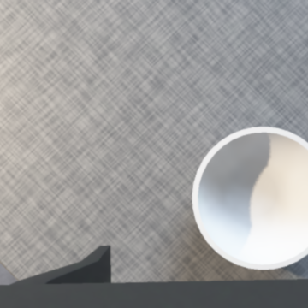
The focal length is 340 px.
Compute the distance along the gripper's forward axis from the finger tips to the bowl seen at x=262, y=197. Roughly 79 mm.
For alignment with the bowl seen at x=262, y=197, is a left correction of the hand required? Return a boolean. False
